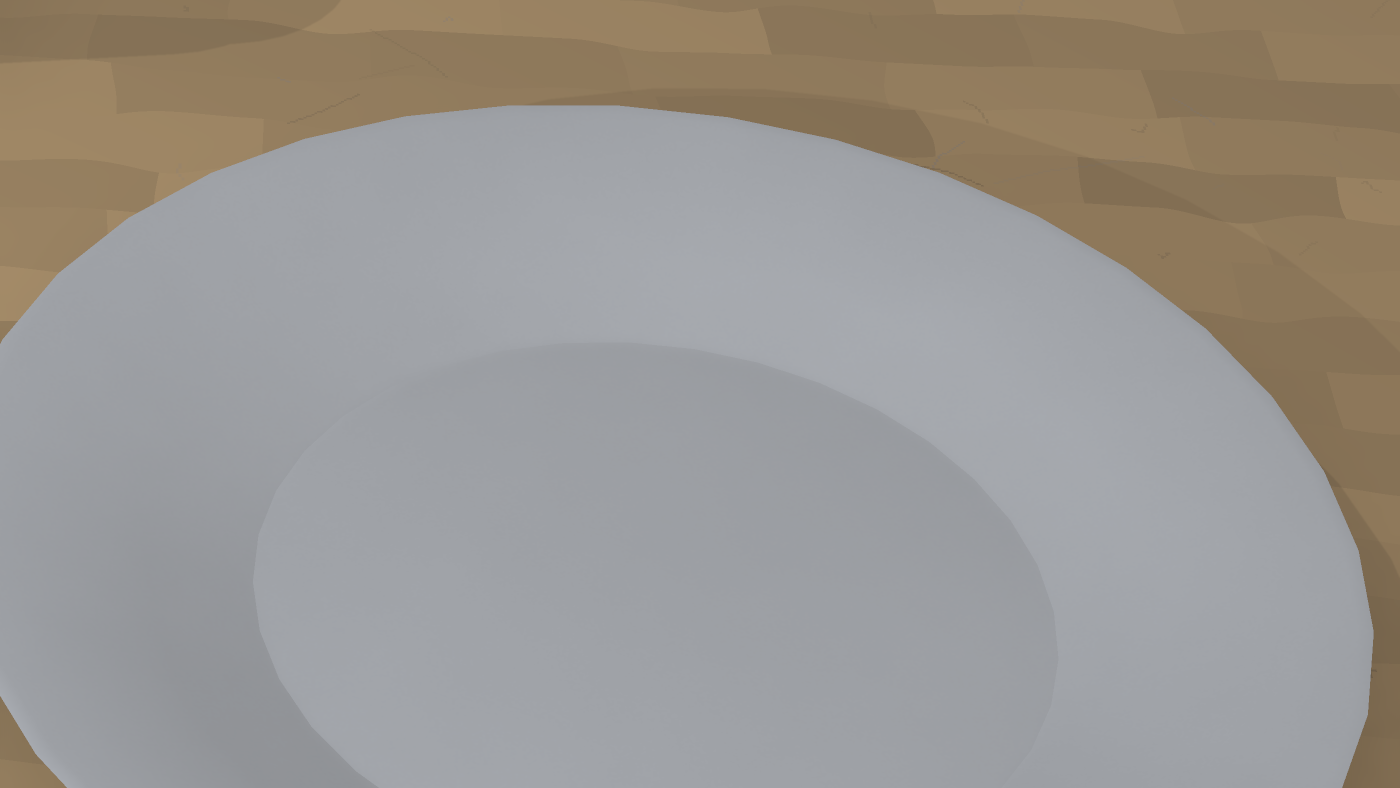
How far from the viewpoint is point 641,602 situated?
2.513 feet

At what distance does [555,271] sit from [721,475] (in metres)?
0.061

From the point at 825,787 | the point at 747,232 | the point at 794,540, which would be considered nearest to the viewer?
the point at 825,787

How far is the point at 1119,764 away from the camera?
2.434ft

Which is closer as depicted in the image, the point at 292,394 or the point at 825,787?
the point at 825,787

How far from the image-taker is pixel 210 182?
2.679 feet

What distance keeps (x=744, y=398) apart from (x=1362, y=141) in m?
0.179

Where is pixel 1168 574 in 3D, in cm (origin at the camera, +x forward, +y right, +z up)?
(78.1, 8.7, -3.3)

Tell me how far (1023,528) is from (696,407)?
0.222 ft

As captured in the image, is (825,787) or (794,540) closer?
(825,787)

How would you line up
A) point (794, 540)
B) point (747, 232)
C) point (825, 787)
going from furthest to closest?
point (747, 232), point (794, 540), point (825, 787)

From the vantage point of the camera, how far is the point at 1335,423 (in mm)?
840

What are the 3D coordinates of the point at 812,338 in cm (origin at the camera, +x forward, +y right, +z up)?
(82.8, 2.2, 1.1)

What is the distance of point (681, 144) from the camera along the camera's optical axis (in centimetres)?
85.0

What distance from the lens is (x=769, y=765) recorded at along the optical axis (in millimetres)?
737

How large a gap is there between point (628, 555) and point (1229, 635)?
0.362 feet

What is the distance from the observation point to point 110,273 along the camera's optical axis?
2.601 feet

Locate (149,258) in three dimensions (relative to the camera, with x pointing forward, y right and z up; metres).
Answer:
(0.799, -0.104, 0.026)

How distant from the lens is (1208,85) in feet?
3.042

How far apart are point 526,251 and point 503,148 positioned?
0.024m

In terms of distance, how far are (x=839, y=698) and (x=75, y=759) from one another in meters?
0.141

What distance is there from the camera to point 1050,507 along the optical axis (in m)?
0.798
